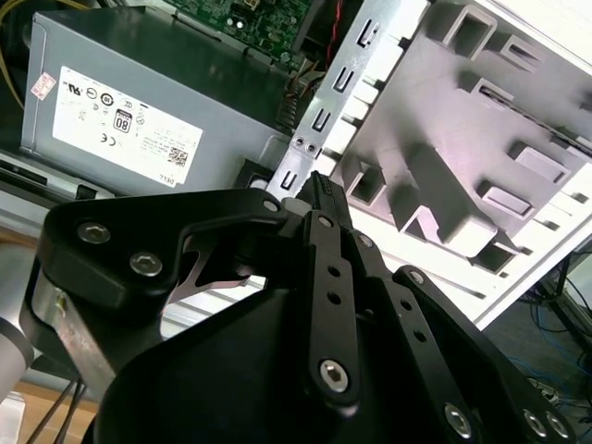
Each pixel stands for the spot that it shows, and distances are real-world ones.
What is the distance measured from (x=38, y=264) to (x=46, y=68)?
0.159m

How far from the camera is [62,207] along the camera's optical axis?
0.077 meters

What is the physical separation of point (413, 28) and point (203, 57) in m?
0.181

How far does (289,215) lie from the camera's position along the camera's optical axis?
12.5 cm

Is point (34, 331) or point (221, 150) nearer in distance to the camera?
point (34, 331)

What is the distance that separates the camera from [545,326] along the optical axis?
1.600 m

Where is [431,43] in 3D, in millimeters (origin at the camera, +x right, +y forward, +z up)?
(117, 310, 150)

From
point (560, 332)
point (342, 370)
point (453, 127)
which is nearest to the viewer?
point (342, 370)

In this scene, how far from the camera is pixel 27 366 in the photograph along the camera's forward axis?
408mm

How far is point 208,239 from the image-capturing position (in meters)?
0.098

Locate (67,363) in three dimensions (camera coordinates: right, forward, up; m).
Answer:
(-0.053, 0.084, -0.033)

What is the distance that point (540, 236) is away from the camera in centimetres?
41.6

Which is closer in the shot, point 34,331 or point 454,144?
point 34,331

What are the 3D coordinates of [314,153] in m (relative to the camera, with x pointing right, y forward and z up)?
(0.010, 0.192, 0.035)

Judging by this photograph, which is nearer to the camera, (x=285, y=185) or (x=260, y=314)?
(x=260, y=314)

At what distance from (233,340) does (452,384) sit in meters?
0.045

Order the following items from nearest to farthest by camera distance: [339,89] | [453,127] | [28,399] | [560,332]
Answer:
[339,89]
[453,127]
[28,399]
[560,332]

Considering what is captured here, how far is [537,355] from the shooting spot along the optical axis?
170.8cm

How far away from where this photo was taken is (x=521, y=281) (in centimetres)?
45.3

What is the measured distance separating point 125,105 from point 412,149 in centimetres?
26.5

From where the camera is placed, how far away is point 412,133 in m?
0.353

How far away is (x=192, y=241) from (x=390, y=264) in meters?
0.382
